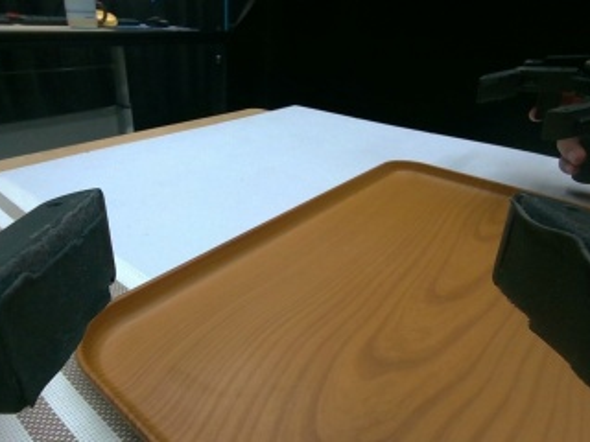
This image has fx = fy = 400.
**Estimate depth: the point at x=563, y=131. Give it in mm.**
Maybe 310 mm.

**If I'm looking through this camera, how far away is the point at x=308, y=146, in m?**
Estimated at 0.525 m.

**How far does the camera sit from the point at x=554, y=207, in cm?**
Approximately 8.0 cm.

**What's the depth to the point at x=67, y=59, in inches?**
Estimated at 61.9 in.

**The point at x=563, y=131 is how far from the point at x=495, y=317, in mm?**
My estimate is 168 mm.

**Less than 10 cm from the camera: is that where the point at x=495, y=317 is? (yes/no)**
No.

